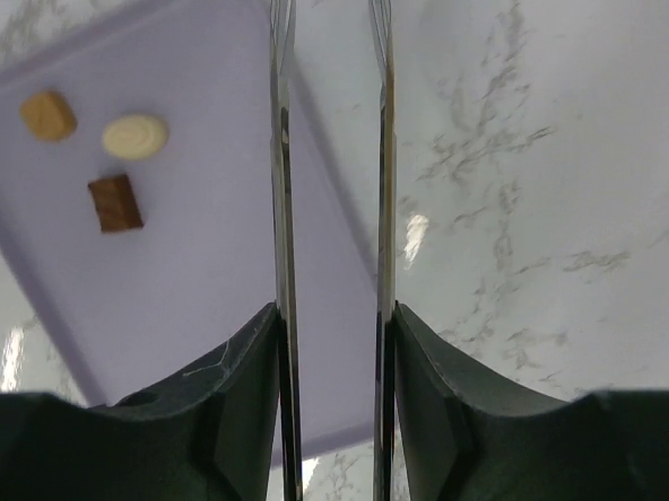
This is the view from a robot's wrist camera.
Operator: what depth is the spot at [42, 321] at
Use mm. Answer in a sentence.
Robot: The spot at [42, 321] sits 304 mm from the camera.
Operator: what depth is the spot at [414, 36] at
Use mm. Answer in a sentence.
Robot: The spot at [414, 36] sits 251 mm from the camera.
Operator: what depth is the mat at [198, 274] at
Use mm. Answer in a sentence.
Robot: The mat at [198, 274] sits 294 mm from the camera.
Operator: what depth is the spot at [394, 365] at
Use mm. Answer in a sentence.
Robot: The spot at [394, 365] sits 134 mm from the camera.
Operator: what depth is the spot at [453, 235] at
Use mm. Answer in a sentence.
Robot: The spot at [453, 235] sits 275 mm from the camera.
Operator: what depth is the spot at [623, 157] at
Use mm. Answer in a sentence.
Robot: The spot at [623, 157] sits 256 mm from the camera.
